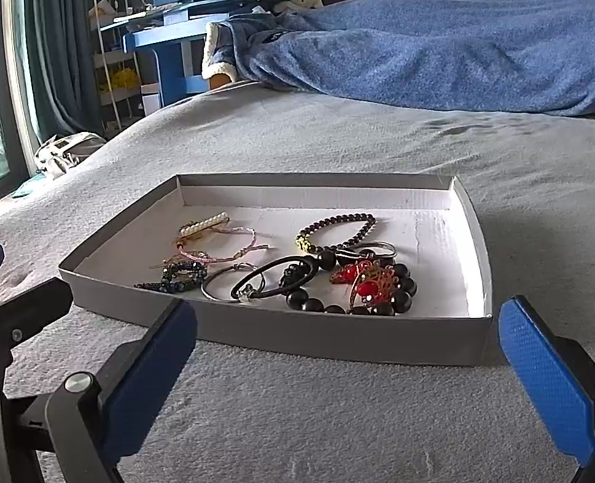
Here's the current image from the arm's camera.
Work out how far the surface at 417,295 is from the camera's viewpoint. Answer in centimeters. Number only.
23.9
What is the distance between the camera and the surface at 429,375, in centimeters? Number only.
18.4
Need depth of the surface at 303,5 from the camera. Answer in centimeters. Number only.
145.0
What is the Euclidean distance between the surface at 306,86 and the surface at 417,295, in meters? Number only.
0.867
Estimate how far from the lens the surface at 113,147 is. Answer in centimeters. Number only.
62.6
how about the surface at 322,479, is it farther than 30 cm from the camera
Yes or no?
no
